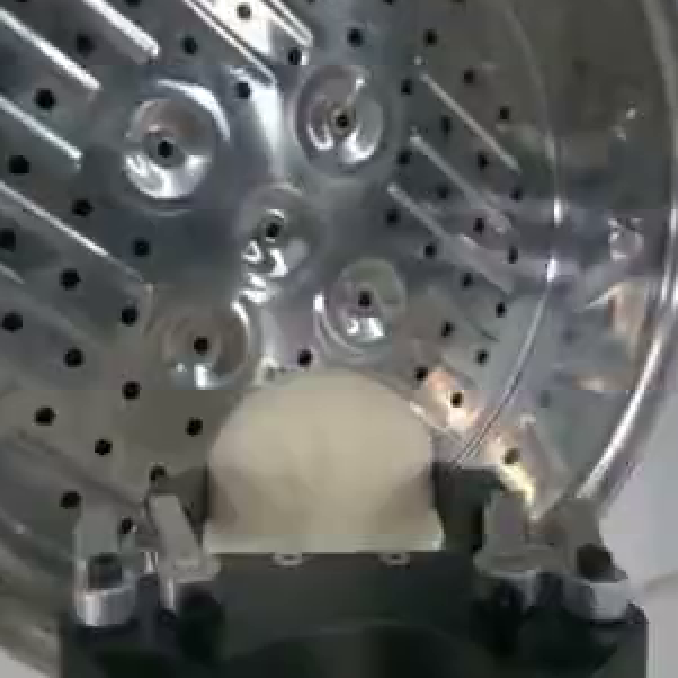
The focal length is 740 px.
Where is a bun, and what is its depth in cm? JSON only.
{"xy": [323, 478], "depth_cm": 19.4}
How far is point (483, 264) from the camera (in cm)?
32.8
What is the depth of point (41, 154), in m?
0.244
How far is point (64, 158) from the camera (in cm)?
24.7
